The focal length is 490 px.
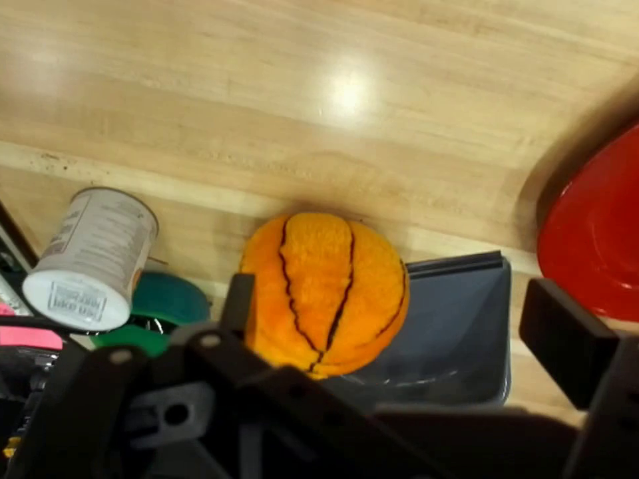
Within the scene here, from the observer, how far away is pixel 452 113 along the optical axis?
0.319 meters

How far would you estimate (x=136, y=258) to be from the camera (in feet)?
1.242

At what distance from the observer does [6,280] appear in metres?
0.460

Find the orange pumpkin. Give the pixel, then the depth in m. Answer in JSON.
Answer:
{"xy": [328, 293], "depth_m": 0.336}

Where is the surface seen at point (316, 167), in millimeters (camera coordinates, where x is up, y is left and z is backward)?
(54, 2, -362)

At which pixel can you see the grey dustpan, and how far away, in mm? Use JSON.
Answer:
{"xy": [461, 326], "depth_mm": 495}

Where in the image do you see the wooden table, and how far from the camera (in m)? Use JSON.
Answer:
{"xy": [275, 100], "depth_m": 0.321}

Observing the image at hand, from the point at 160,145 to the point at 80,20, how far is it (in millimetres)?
96

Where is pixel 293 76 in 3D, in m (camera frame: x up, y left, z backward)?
(0.103, 0.016, -0.307)

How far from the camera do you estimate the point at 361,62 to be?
0.976 ft

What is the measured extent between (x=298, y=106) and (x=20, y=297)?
1.184ft

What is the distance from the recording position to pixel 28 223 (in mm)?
428

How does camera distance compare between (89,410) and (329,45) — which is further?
(329,45)

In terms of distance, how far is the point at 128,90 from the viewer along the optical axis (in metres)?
0.318

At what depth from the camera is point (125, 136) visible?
0.348 m

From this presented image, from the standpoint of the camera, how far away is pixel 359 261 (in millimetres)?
347

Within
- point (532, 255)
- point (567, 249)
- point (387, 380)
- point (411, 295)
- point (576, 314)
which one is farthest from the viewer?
point (387, 380)

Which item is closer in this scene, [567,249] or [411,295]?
[567,249]

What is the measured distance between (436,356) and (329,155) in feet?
0.967

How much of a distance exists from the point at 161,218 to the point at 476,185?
25.7 cm
